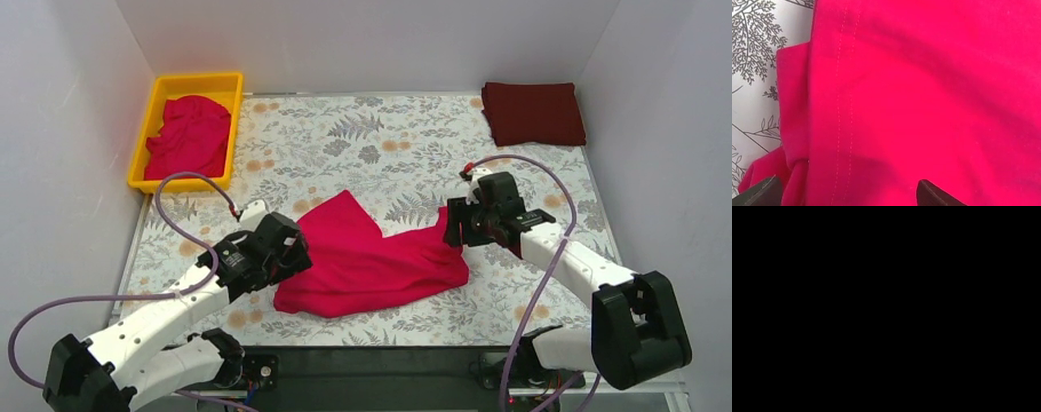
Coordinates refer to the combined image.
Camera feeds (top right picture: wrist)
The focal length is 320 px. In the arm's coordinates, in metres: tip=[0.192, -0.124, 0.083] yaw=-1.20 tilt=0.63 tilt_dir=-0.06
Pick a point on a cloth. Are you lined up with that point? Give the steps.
Cloth: at (944, 88)
Going straight down, the gripper lands at: (836, 172)
Gap right in the image ≈ 0.067 m
Gap up in the image ≈ 0.039 m
Image right, in the arm's axes = (cos(yaw), sin(yaw)) = (cos(-1.20), sin(-1.20)) = (0.362, -0.932)
Image up, in the arm's axes = (-sin(yaw), cos(yaw)) = (0.932, 0.362)
Move = gap right × image right + gap up × image up = 0.067 × (0.362, -0.932) + 0.039 × (0.932, 0.362) = (0.061, -0.048) m
New position = tip + move = (0.192, -0.124) + (0.061, -0.048) = (0.253, -0.172) m
Length of the move = √(0.061² + (-0.048)²) = 0.078 m
Lined up (within 0.02 m)? 0.078 ≥ 0.02, so no
